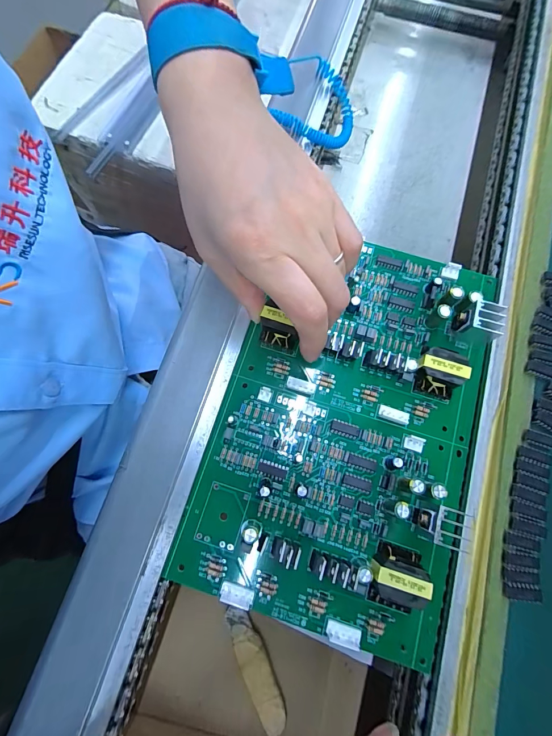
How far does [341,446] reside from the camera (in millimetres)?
228

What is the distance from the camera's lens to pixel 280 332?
0.741 ft

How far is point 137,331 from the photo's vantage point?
317mm

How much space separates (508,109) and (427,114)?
0.124 metres

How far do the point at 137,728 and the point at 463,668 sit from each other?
0.783 ft

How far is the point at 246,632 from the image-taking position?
0.282 m

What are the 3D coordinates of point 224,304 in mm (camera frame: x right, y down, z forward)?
(-36, -44, 241)

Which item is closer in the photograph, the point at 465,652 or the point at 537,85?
the point at 465,652

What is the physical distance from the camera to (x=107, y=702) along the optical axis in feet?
0.611

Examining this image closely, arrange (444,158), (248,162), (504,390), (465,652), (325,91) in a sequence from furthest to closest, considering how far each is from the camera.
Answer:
1. (444,158)
2. (325,91)
3. (504,390)
4. (465,652)
5. (248,162)

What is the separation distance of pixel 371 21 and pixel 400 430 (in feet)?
1.883

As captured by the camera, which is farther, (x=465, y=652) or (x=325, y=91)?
(x=325, y=91)

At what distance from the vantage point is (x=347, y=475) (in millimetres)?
221

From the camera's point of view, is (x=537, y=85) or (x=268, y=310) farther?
(x=537, y=85)

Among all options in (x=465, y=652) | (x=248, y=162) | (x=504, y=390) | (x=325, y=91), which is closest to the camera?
(x=248, y=162)

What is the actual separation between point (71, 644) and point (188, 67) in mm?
301

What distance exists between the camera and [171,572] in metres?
0.207

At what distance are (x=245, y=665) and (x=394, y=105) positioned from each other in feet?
2.046

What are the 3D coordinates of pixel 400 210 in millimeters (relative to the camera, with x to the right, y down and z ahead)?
(143, -181, 397)

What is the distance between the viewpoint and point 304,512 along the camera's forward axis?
0.216m

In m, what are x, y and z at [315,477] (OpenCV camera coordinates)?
(0.025, 0.071, 0.223)

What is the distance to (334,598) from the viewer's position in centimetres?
20.4

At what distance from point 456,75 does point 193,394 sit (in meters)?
0.558
